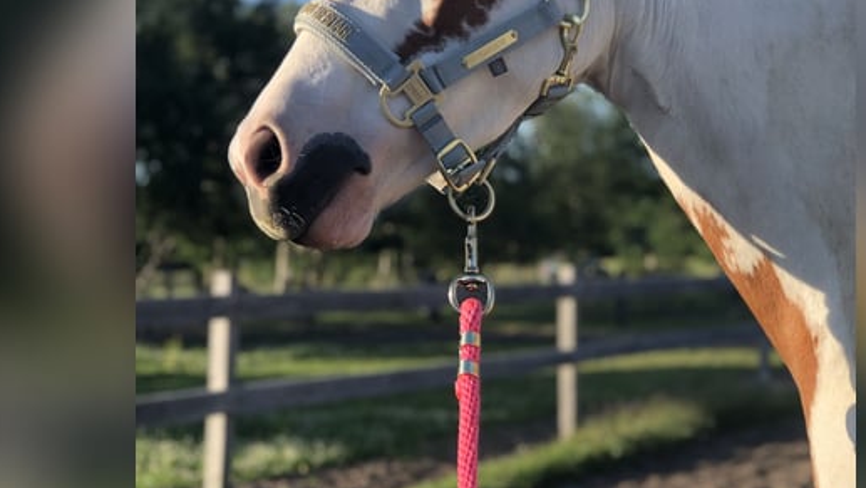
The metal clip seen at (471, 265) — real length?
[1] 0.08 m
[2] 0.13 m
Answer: [2]
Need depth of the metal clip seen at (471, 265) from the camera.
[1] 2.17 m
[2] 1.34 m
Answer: [2]
